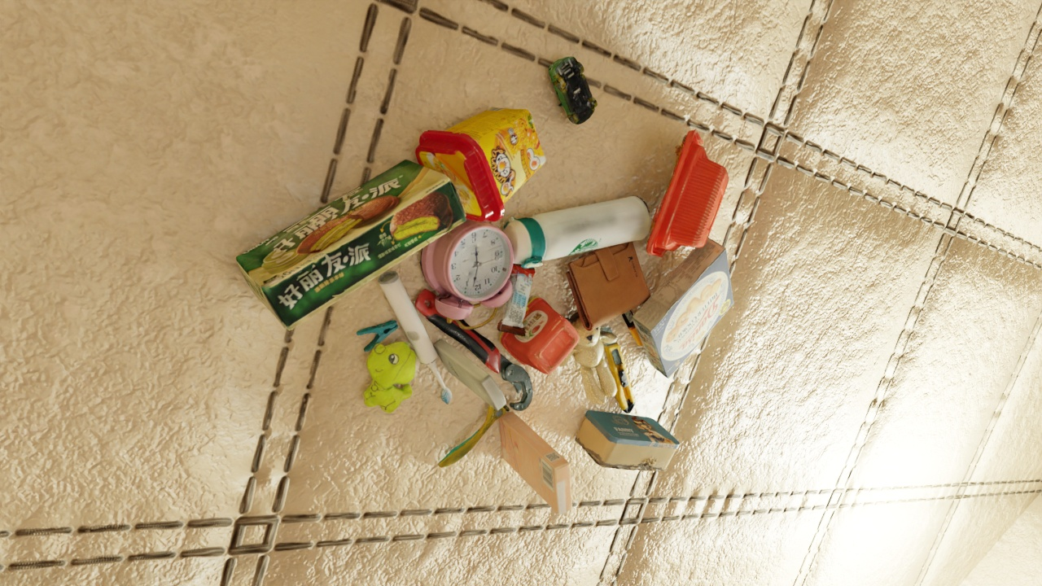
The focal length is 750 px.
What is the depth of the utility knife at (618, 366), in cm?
123.0
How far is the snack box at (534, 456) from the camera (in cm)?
109.2
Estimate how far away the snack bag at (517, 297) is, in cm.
104.0
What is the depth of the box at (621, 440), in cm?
124.3
